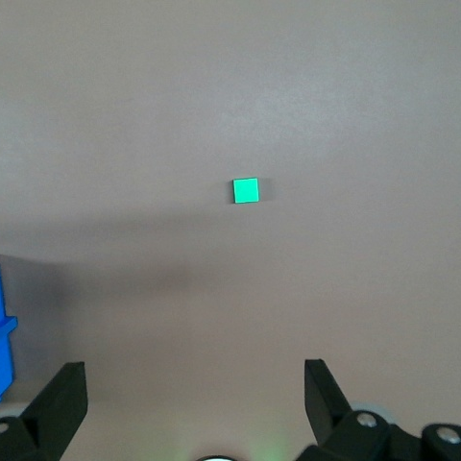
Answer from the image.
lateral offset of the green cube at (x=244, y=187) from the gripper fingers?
The left-right offset of the green cube at (x=244, y=187) with respect to the end effector is 0.051 m to the right.

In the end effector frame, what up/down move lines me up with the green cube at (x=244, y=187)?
The up/down move of the end effector in its own frame that lines it up with the green cube at (x=244, y=187) is 0.080 m up.

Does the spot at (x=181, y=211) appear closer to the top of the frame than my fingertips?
Yes.

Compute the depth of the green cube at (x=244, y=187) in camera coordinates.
Along the camera's viewing axis, the green cube at (x=244, y=187) is 0.564 m out.

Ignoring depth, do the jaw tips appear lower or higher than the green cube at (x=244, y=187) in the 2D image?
The jaw tips are lower in the 2D image.

